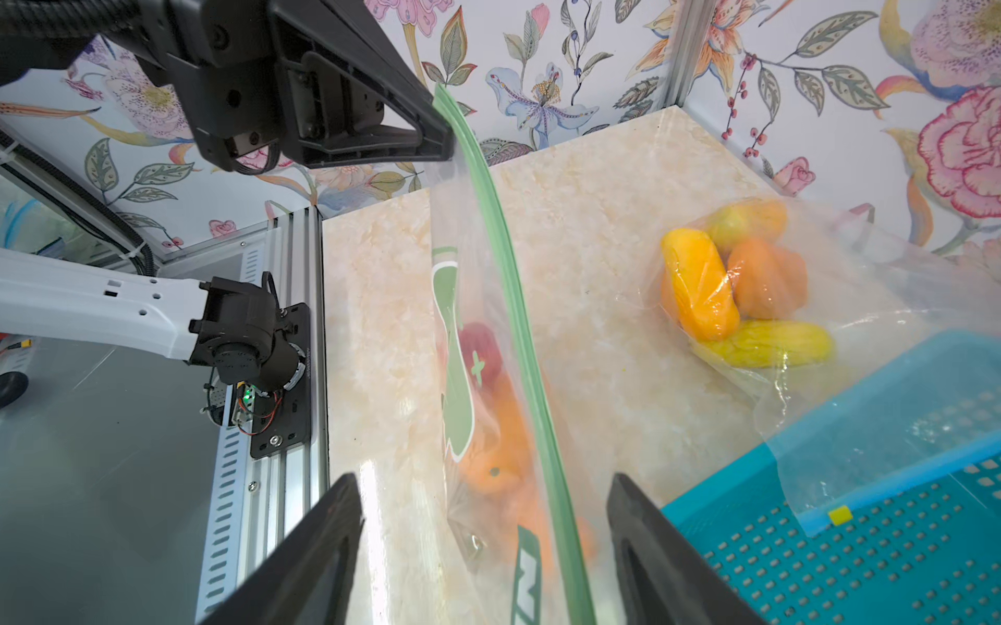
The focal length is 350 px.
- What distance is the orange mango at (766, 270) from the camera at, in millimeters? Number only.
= 317
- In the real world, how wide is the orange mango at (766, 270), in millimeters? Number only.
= 74
